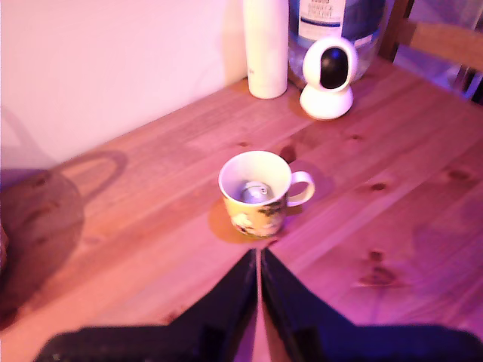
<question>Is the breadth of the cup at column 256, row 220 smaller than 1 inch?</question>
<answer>No</answer>
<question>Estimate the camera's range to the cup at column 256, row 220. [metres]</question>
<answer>Roughly 0.379 metres</answer>
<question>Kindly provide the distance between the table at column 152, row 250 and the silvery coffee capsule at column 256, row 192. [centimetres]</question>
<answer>Roughly 14.4 centimetres</answer>
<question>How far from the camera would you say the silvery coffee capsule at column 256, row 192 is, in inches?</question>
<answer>Roughly 16.6 inches</answer>
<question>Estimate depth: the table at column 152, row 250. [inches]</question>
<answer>Roughly 16.4 inches</answer>
